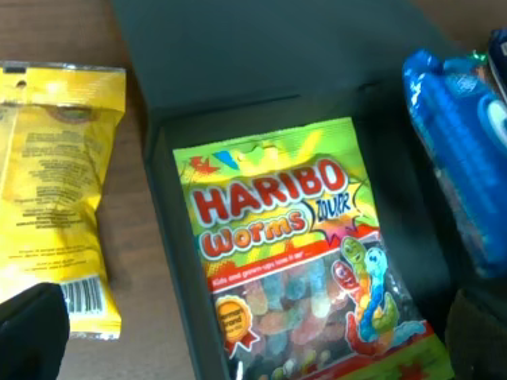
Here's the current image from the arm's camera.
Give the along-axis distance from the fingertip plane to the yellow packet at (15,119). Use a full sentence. Along where the gripper points, the separation between its tips and the yellow packet at (15,119) is 15.5 cm.
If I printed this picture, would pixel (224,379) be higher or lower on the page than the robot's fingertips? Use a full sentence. Pixel (224,379) is lower in the picture.
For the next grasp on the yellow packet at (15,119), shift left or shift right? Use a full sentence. To bring the tool in line with the yellow packet at (15,119), nudge it left.
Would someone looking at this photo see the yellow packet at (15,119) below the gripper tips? No.
